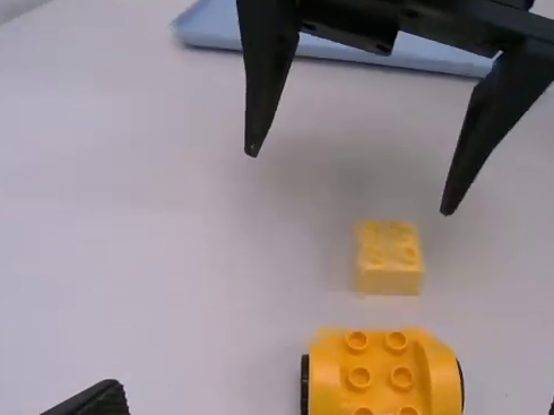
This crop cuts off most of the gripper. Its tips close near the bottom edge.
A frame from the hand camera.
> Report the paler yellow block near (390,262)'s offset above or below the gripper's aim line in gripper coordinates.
1.2 inches down
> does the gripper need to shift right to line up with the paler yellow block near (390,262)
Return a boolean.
true
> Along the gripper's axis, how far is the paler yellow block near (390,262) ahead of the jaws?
4.7 inches
